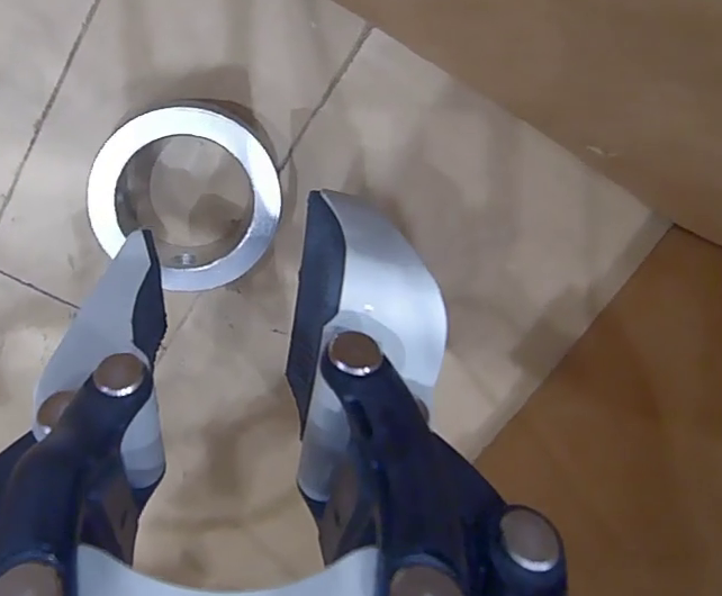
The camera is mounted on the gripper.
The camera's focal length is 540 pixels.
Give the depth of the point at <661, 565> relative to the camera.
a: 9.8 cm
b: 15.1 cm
b

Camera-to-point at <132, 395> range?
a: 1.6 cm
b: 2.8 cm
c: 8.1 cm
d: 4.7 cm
c

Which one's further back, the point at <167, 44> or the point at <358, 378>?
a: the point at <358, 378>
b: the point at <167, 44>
b

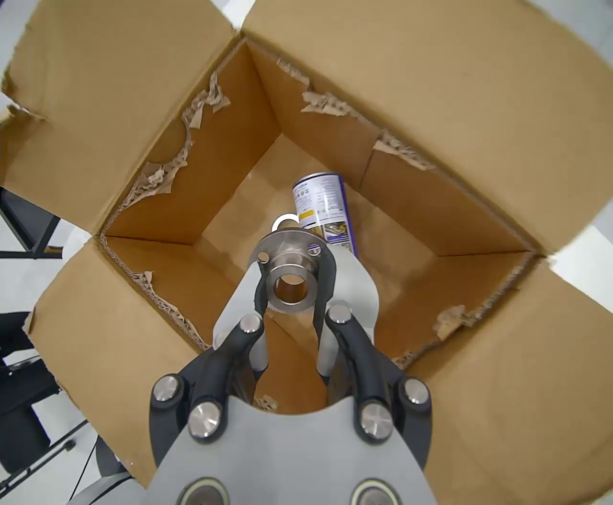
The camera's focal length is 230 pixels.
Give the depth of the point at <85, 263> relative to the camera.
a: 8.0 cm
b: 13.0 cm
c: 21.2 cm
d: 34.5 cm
c

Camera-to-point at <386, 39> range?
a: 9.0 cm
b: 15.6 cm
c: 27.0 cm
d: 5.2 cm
b

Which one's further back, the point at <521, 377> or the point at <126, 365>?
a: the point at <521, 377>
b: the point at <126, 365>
b

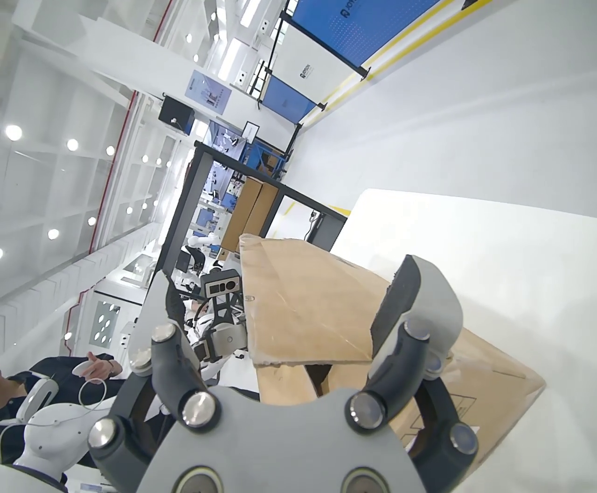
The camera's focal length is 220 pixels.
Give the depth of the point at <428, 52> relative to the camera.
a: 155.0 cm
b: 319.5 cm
a

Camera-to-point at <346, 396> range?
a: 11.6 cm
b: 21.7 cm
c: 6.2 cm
c

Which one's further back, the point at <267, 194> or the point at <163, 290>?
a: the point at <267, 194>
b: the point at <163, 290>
a

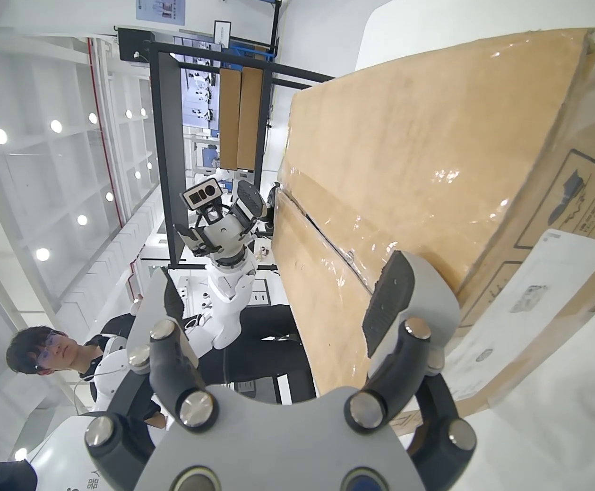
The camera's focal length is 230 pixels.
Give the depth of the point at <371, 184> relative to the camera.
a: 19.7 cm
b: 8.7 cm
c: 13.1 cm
c

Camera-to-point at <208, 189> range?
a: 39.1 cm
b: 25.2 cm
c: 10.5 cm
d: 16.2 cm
a

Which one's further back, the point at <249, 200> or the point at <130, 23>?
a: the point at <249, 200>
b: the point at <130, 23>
b

